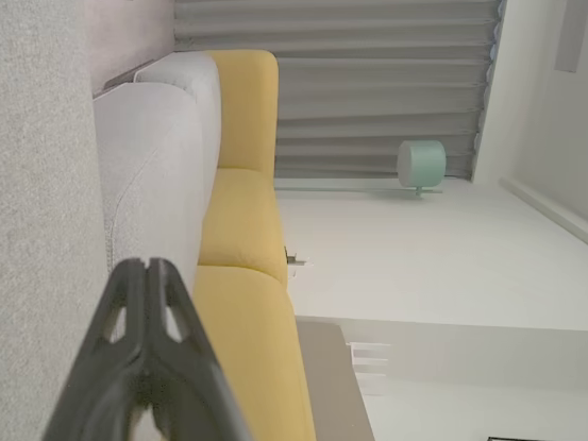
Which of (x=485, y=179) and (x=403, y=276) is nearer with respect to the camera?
(x=403, y=276)

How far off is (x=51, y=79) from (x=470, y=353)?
219.6 cm

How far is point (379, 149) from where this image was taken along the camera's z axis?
154.49 inches

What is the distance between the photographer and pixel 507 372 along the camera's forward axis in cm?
227.0

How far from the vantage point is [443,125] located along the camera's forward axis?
3910 mm

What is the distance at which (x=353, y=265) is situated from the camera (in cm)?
262.0

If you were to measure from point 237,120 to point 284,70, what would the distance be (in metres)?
0.94

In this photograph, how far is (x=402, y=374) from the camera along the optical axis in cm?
224.5

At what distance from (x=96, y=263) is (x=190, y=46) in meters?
3.39

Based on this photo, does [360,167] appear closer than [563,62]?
No

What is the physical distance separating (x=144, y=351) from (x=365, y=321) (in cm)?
212.6

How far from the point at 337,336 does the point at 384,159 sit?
84.49 inches

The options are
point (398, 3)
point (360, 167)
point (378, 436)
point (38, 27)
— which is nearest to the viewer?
point (38, 27)

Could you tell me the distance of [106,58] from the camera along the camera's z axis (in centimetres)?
170.5

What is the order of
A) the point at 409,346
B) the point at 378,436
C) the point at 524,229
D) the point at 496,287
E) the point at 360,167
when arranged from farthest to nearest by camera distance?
the point at 360,167
the point at 524,229
the point at 496,287
the point at 409,346
the point at 378,436

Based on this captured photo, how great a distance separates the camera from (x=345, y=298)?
7.558ft

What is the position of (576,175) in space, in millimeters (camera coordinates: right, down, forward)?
(1516, -244, 3393)

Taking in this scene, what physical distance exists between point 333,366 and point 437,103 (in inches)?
97.23

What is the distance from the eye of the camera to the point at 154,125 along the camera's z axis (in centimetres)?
101.8

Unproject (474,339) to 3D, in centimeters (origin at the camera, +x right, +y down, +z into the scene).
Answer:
(65.9, 45.4, 221.1)

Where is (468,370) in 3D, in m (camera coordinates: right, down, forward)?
(0.653, 0.586, 2.257)

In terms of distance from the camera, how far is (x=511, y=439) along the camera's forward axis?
197.6 cm

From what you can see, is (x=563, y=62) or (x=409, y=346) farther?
(x=563, y=62)
